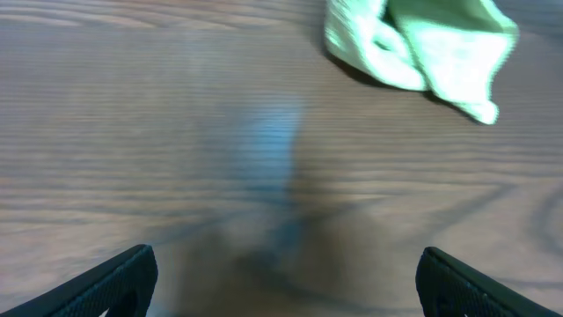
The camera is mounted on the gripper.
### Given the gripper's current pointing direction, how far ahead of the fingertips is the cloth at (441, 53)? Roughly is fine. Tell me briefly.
About 20 centimeters, forward only.

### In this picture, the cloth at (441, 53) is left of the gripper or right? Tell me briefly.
For the cloth at (441, 53), it's right.

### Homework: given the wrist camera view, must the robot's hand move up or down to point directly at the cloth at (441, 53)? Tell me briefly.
Go up to aim at the cloth at (441, 53).

